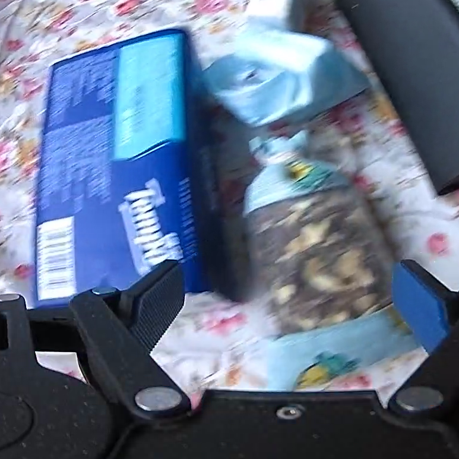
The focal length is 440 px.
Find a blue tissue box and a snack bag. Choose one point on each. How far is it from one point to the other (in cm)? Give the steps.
Blue tissue box: pixel (126, 189), depth ≈ 19.4 cm
Snack bag: pixel (317, 248), depth ≈ 19.5 cm
Difference in the image plane ≈ 9.1 cm
Depth difference = 19.5 - 19.4 = 0.1 cm
Total distance = √(difference in the image plane² + depth difference²) = √(9.1² + 0.1²) = 9.1 cm
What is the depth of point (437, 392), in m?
0.060
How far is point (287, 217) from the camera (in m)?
0.199
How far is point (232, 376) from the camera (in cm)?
20.8
